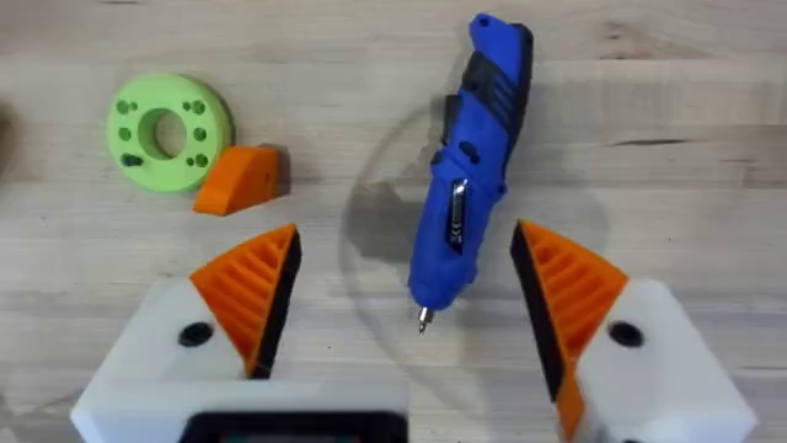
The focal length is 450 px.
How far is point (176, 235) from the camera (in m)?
0.364
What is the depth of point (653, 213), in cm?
33.6
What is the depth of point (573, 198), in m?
0.338
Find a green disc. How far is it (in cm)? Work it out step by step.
Pixel: (160, 92)
Edge pixels: (129, 177), (199, 84)
Size in pixels = sqrt((199 - 129)^2 + (177 - 84)^2) = 116 px
Real size: about 9.0 cm
Depth = focal length * real size / size in pixels = 450 * 9.0 / 116 = 34.9 cm
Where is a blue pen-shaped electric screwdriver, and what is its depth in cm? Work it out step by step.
Pixel: (485, 108)
Edge pixels: (431, 168), (504, 185)
Size in pixels = sqrt((504 - 431)^2 + (185 - 168)^2) = 75 px
Real size: about 5.1 cm
Depth = focal length * real size / size in pixels = 450 * 5.1 / 75 = 30.6 cm
